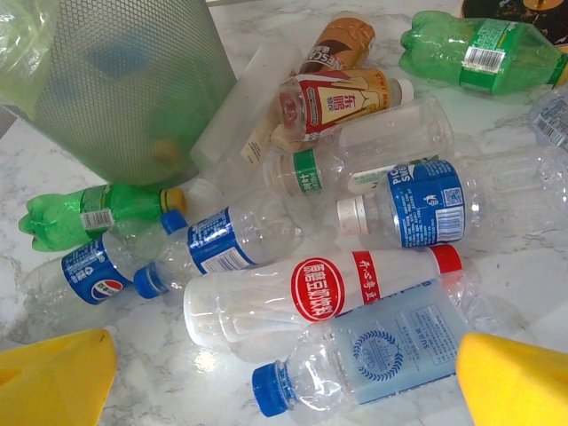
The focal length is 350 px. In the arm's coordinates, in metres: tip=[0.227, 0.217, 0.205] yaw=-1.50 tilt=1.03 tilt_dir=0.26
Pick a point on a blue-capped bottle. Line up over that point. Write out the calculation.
Blue-capped bottle: at (355, 359)
Going straight down, the gripper lands at: (355, 400)
Offset right in the image: about 0.003 m
Offset up in the image: about 0.022 m
Image right, in the arm's axes = (cos(yaw), sin(yaw)) = (cos(-1.50), sin(-1.50)) = (0.071, -0.997)
Image up, in the arm's axes = (-sin(yaw), cos(yaw)) = (0.997, 0.071)
Move = offset right * image right + offset up * image up = 0.003 * (0.071, -0.997) + 0.022 * (0.997, 0.071) = (0.022, -0.001) m
Goal = tip + move = (0.227, 0.217) + (0.022, -0.001) = (0.249, 0.216) m
Length of the move = sqrt(0.022^2 + (-0.001)^2) = 0.022 m
Already lined up (within 0.02 m)? 0.022 >= 0.02, so no
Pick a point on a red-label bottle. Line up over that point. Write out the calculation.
Red-label bottle: at (324, 287)
Going straight down, the gripper lands at: (355, 400)
Offset right in the image: about -0.014 m
Offset up in the image: about 0.070 m
Image right, in the arm's axes = (cos(yaw), sin(yaw)) = (cos(-1.50), sin(-1.50)) = (0.071, -0.997)
Image up, in the arm's axes = (-sin(yaw), cos(yaw)) = (0.997, 0.071)
Move = offset right * image right + offset up * image up = -0.014 * (0.071, -0.997) + 0.070 * (0.997, 0.071) = (0.069, 0.019) m
Goal = tip + move = (0.227, 0.217) + (0.069, 0.019) = (0.296, 0.236) m
Length of the move = sqrt(0.069^2 + 0.019^2) = 0.072 m
Already lined up (within 0.02 m)? 0.072 >= 0.02, so no
